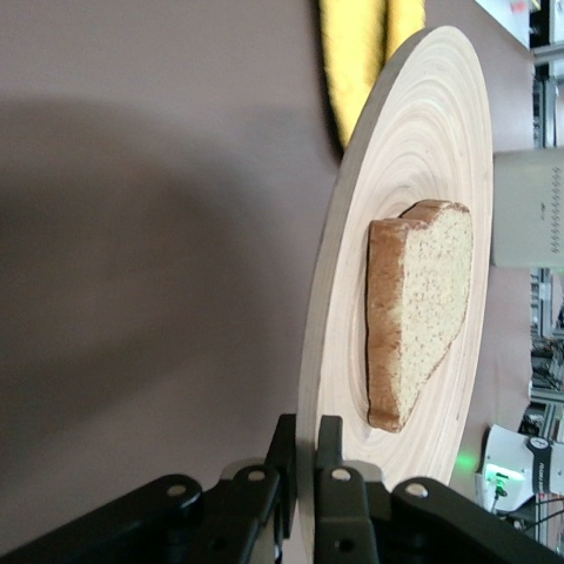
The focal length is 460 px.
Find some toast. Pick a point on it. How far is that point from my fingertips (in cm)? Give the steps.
Where the fingertips would meet: pixel (308, 459), depth ≈ 16.4 cm
Toast: pixel (423, 306), depth ≈ 25.2 cm
Forward = object depth - fingertip depth = 25.2 - 16.4 = 8.8 cm
Right of the fingertips ≈ 5.8 cm
Down from the fingertips ≈ -5.2 cm
Straight-line distance = sqrt(forward^2 + right^2 + down^2) = sqrt(8.8^2 + 5.8^2 + (-5.2)^2) = 11.8 cm
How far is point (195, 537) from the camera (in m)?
0.088
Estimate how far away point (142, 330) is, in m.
0.276
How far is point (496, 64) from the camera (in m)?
1.045
